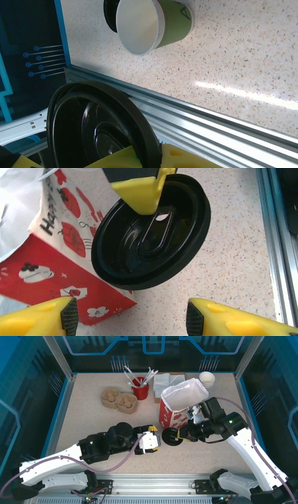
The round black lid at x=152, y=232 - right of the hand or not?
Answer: Yes
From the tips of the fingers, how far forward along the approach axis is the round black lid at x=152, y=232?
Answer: Roughly 74 mm
